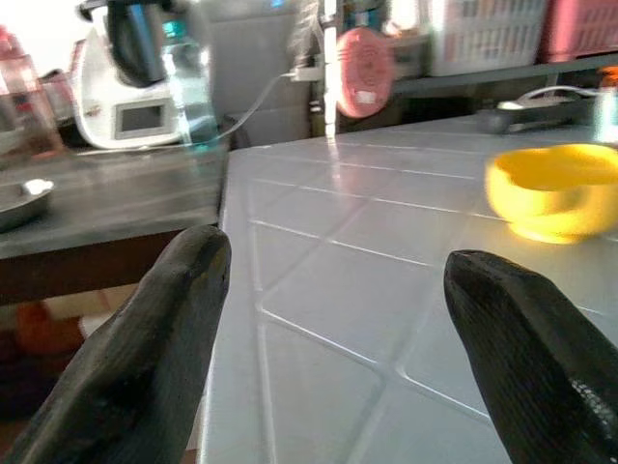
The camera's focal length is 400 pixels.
**Question:** What's the camera's distance to the spot at pixel (300,309)? Use a full sentence.
**Answer:** The depth of the spot at pixel (300,309) is 27.0 centimeters.

**Question:** please estimate depth for the spot at pixel (535,328)
Use a full sentence.
**Answer:** As far as I can tell, the spot at pixel (535,328) is 6.6 centimeters from the camera.

**Question:** From where this photo was taken, how far away is the spot at pixel (273,286)? Use a full sentence.
**Answer:** The depth at the spot at pixel (273,286) is 30.0 centimeters.

**Question:** Need to know the nearer one: the spot at pixel (198,377) or the spot at pixel (559,24). Use a full sentence.
**Answer:** Between the spot at pixel (198,377) and the spot at pixel (559,24), the lens is nearest to the spot at pixel (198,377).

